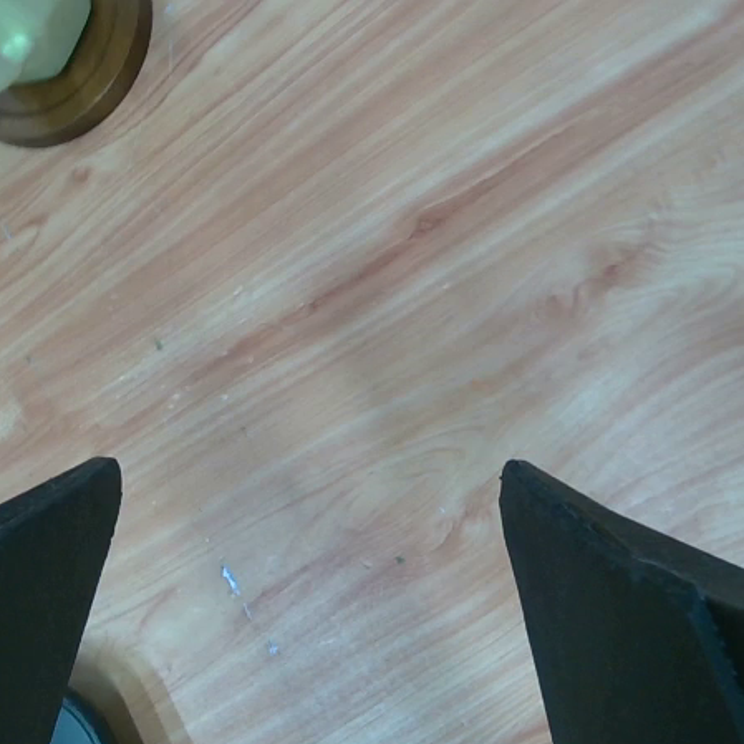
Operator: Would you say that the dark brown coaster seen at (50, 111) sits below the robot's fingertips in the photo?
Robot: No.
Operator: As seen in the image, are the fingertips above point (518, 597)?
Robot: Yes.
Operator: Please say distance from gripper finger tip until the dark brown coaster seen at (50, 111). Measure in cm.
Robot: 23.2 centimetres.
